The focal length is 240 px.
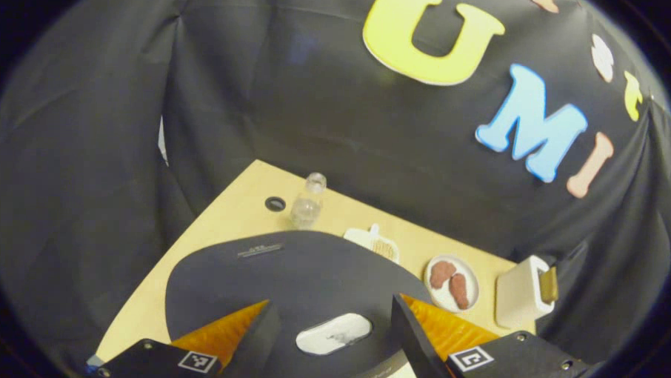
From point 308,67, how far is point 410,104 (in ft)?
0.963

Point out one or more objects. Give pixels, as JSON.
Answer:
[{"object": "rice cooker", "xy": [295, 309]}]

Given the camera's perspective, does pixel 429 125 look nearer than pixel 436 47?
No

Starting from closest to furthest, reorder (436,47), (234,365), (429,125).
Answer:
(234,365)
(436,47)
(429,125)

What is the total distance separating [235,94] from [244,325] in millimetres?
707

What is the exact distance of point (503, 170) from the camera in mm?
617

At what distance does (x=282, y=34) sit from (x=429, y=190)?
69.4 centimetres

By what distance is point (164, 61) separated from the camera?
46.9 cm

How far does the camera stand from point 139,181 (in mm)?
613

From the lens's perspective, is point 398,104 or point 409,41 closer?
point 409,41

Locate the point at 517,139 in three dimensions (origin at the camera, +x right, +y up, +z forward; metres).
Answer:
(0.547, 0.175, 0.545)

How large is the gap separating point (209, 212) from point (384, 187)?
21.07 inches

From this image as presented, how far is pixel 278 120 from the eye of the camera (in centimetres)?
67.4

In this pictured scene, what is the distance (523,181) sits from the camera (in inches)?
24.31

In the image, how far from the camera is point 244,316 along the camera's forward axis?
0.116 meters

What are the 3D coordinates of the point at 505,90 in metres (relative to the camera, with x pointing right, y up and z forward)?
(0.465, 0.313, 0.471)

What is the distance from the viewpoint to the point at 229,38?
49.0 centimetres

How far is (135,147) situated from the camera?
54.4 centimetres
